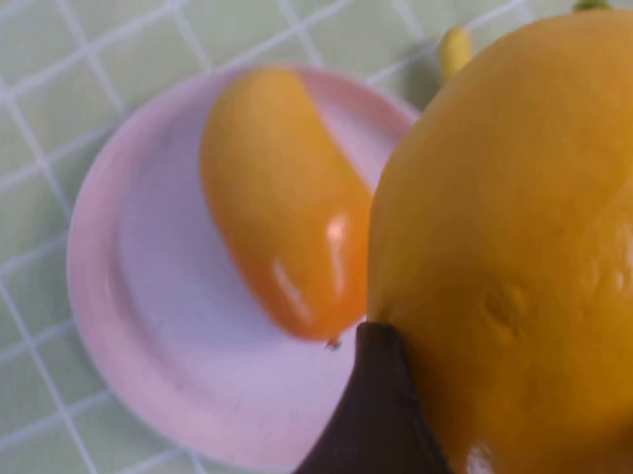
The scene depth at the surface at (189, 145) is 11.3 inches.
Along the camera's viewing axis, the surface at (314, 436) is 10.8 inches out.
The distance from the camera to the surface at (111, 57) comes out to 11.7 inches.
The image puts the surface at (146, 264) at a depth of 11.3 inches.
